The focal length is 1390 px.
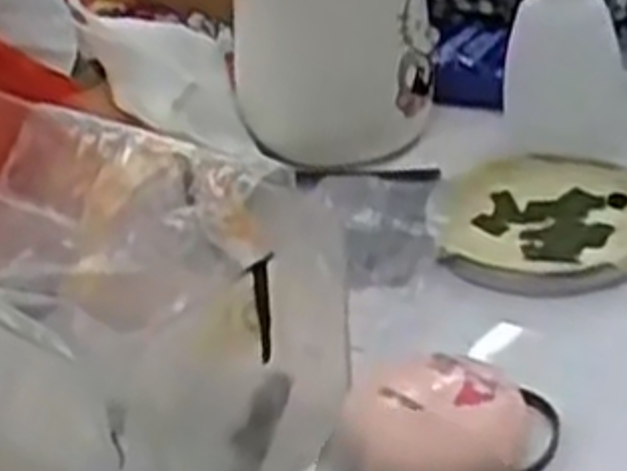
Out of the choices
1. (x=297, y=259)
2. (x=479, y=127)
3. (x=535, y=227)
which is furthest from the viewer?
(x=479, y=127)

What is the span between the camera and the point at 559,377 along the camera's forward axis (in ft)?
1.33

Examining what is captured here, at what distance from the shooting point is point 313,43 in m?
0.52

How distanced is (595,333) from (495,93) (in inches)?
6.17

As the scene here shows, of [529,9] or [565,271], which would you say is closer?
[565,271]

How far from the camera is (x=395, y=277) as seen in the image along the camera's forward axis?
453 millimetres

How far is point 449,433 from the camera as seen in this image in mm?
362

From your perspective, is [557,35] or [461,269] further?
[557,35]

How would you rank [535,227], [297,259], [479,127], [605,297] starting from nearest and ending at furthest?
[297,259], [605,297], [535,227], [479,127]

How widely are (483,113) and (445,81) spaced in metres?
0.03

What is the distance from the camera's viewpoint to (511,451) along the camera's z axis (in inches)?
14.41

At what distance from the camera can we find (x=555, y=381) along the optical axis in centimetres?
40.5

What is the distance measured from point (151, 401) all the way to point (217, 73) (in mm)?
230

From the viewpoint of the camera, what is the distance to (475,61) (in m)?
0.57

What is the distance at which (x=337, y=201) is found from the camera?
49.1 cm

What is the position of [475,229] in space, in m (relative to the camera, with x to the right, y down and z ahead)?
(0.057, -0.002, 0.488)

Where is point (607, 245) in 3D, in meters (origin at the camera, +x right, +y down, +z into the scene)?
(0.100, 0.003, 0.471)

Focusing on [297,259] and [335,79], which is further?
[335,79]

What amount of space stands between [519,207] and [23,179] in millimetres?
179

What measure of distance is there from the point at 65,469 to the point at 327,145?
22.6 cm

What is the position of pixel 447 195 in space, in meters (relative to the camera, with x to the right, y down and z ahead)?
(0.049, -0.014, 0.502)

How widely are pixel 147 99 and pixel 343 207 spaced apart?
7.9cm

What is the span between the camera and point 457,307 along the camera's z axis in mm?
441
